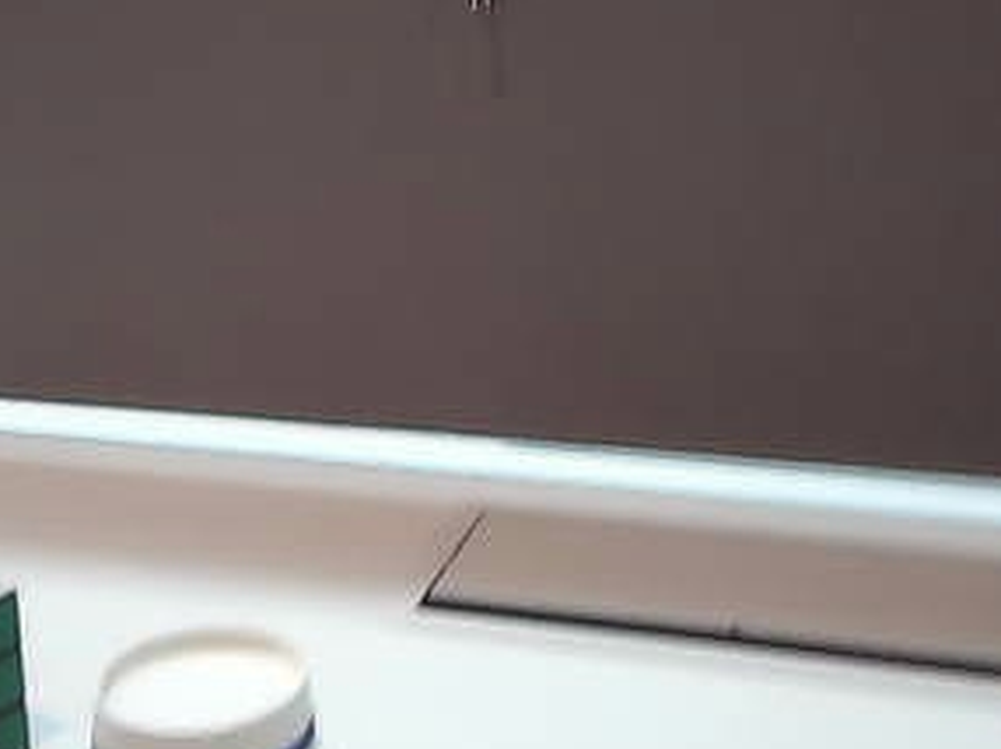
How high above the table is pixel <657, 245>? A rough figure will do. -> 12cm
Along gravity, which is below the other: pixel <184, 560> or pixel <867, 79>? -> pixel <184, 560>
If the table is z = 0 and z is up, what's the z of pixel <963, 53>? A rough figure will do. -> 20cm
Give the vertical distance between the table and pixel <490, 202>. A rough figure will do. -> 13cm
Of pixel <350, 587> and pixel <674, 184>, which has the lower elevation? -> pixel <350, 587>
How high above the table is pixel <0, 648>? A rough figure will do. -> 4cm
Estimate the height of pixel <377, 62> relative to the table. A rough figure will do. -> 19cm
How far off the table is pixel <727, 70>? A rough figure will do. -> 19cm
